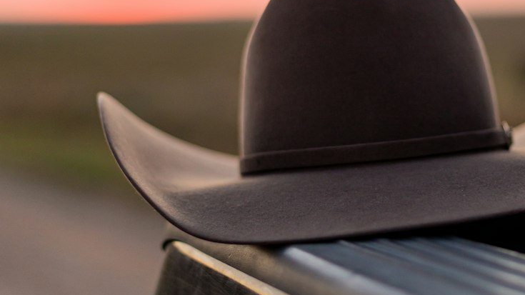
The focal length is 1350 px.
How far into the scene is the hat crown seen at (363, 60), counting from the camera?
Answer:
The camera is separated from the hat crown seen at (363, 60) by 87.8 centimeters.
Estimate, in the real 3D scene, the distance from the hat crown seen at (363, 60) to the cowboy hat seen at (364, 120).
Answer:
The vector from the hat crown seen at (363, 60) to the cowboy hat seen at (364, 120) has a length of 4.1 centimeters.
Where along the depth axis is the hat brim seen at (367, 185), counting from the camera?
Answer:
The hat brim seen at (367, 185) sits 79.8 centimeters from the camera.
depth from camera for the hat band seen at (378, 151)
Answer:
The photo places the hat band seen at (378, 151) at a depth of 85.0 centimeters.
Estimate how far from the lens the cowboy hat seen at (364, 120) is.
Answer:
Along the camera's viewing axis, the cowboy hat seen at (364, 120) is 86.5 centimeters out.
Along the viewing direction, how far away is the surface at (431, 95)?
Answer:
The surface at (431, 95) appears at a camera distance of 88.3 centimeters.
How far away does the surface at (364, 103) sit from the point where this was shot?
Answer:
From the viewpoint of this photo, the surface at (364, 103) is 86.8 centimeters away.
